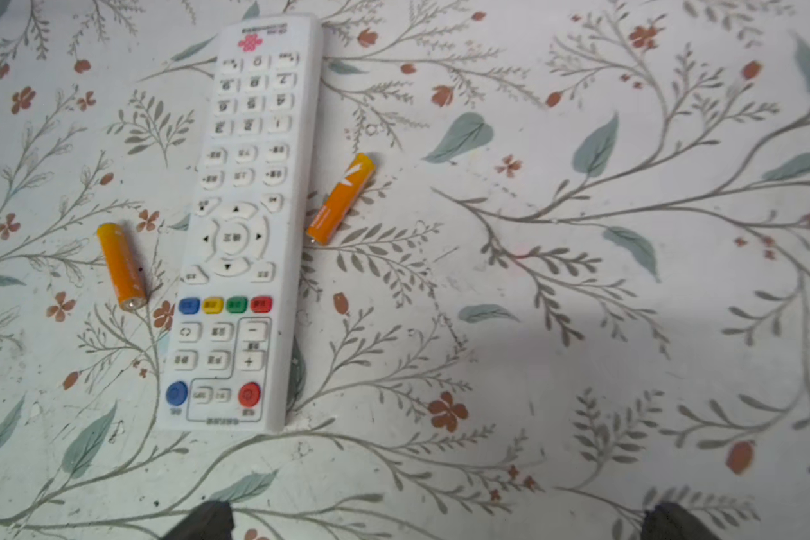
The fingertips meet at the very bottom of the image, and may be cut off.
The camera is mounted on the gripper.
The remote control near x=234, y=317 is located 123 millimetres from the end effector's fingertips.
